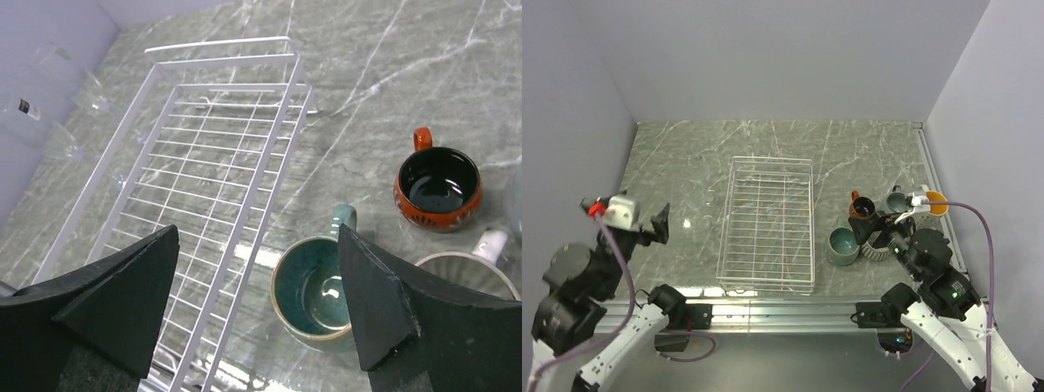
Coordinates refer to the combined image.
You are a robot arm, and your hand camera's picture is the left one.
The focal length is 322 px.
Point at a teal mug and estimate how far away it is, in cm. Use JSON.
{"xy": [314, 294], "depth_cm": 35.8}
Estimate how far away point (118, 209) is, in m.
0.519
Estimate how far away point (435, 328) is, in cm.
6.1
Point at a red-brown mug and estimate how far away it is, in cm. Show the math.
Position in the image: (438, 186)
Opposite edges: (423, 227), (454, 149)
Apparent size = √((454 - 423)² + (227 - 149)²) = 84 px
True size ≈ 8.4 cm
Depth = focal length × true size / apparent size = 322 × 8.4 / 84 = 32.2 cm
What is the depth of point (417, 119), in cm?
41.1
